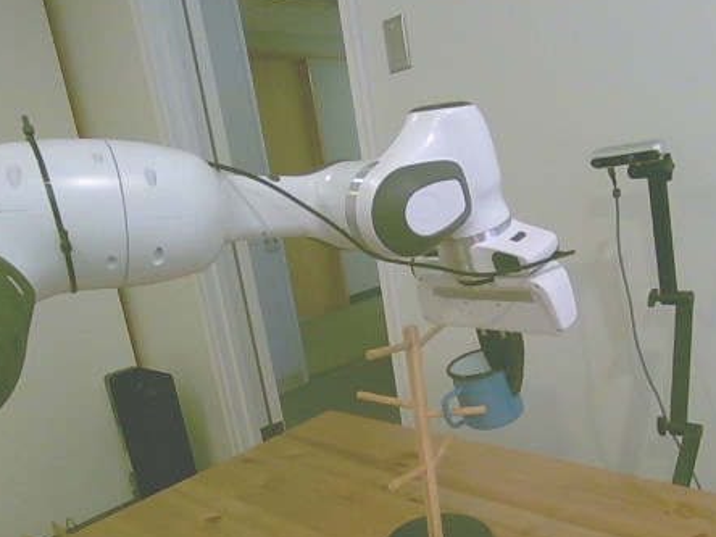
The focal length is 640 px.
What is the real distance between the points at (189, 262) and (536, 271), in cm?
34.0
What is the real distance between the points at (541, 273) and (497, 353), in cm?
14.4
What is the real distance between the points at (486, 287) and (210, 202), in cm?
33.3
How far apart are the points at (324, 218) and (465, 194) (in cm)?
14.9
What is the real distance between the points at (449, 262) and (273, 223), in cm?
18.8
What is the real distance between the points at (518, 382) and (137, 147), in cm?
49.2
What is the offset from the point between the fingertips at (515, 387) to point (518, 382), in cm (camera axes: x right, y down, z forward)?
0.2, -0.7, -1.4
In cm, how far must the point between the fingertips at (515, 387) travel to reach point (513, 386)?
1.6
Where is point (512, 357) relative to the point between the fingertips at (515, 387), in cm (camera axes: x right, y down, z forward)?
-0.9, -3.9, -4.0
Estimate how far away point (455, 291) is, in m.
0.747
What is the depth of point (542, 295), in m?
0.663
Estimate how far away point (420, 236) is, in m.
0.594
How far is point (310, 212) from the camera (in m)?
0.660
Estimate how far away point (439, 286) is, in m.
0.760
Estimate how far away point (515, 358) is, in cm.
75.7
